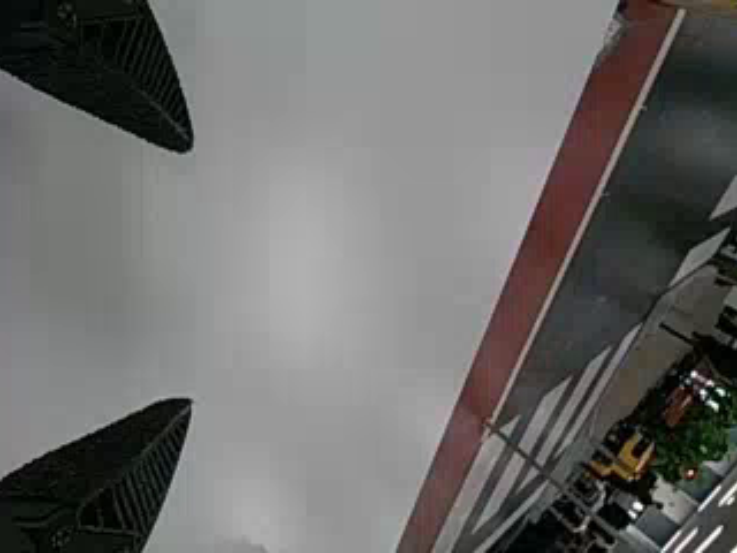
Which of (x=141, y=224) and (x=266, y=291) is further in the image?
(x=266, y=291)

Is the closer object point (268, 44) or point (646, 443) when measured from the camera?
point (268, 44)

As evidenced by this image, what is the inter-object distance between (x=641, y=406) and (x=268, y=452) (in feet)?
31.965

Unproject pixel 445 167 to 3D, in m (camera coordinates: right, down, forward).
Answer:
(0.057, -0.080, 0.365)

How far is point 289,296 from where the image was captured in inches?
12.94

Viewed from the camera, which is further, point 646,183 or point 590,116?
point 646,183

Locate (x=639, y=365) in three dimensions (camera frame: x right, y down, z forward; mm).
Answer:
(3706, 1217, 6652)

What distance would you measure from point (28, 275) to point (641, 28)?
266.0 cm

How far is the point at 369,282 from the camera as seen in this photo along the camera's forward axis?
378 millimetres

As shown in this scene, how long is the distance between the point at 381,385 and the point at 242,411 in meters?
0.154

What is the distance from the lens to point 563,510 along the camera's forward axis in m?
7.285

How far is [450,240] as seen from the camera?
421 millimetres

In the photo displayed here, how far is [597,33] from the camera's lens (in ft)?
1.312

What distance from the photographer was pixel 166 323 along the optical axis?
0.907 ft

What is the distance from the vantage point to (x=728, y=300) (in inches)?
327.48

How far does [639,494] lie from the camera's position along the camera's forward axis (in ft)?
25.934

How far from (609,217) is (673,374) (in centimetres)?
707.6

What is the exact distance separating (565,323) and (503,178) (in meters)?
3.457

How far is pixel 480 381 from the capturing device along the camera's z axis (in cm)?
307.6

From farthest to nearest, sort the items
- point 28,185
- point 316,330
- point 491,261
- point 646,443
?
point 646,443 > point 491,261 > point 316,330 > point 28,185

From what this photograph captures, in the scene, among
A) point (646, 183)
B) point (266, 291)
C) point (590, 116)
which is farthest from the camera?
point (646, 183)

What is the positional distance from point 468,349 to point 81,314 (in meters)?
0.410

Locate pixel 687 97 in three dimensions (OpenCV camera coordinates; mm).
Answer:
(1989, -1114, 2998)
